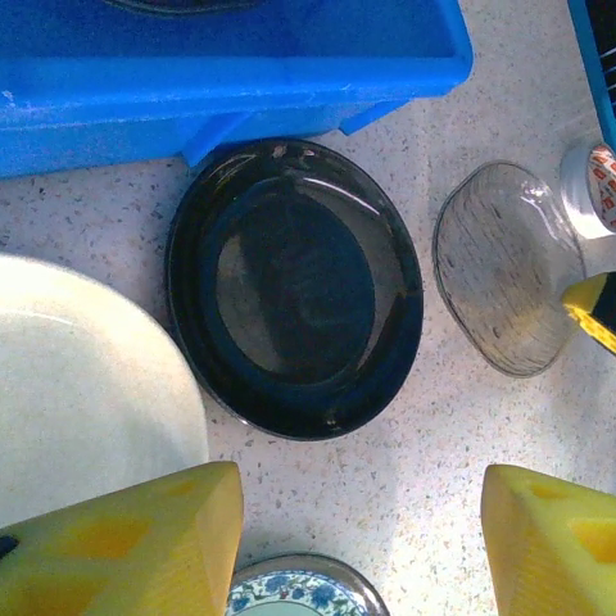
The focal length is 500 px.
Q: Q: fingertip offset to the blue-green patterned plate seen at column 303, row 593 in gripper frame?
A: Left by 27 mm; down by 158 mm; forward by 82 mm
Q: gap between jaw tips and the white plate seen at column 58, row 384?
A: Approximately 149 mm
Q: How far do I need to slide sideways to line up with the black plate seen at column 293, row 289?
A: Left by 36 mm
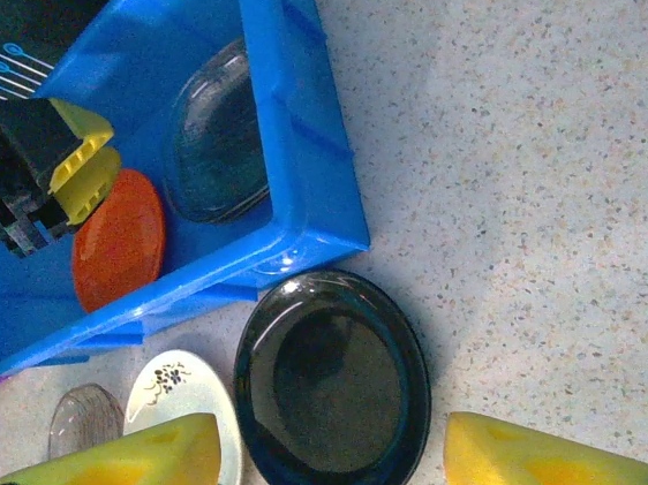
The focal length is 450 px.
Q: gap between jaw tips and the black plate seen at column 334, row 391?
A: Approximately 201 mm
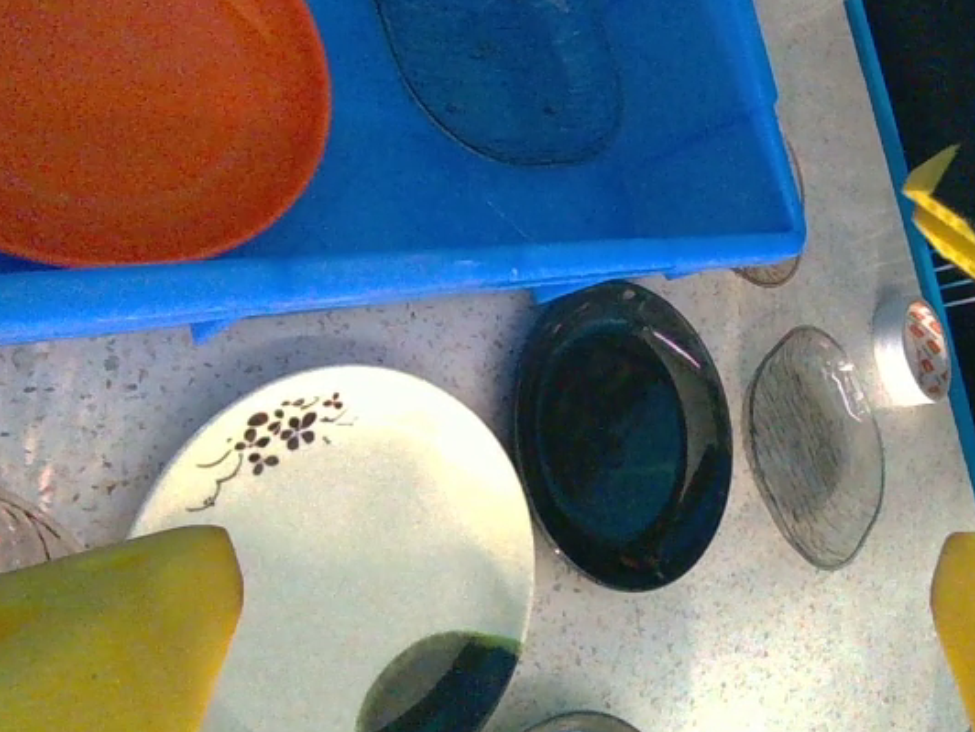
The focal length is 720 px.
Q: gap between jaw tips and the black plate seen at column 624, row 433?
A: Approximately 272 mm
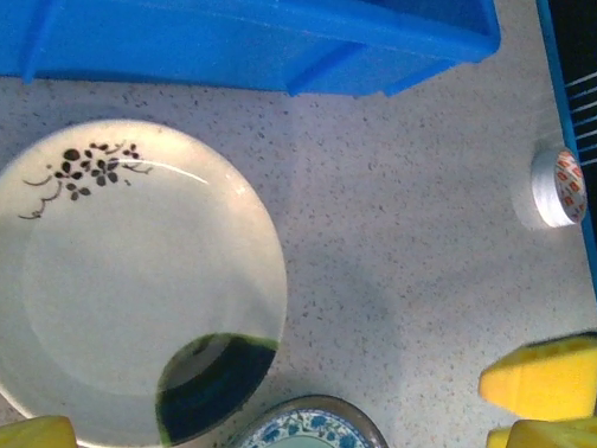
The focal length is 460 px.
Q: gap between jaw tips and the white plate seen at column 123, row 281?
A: Approximately 151 mm
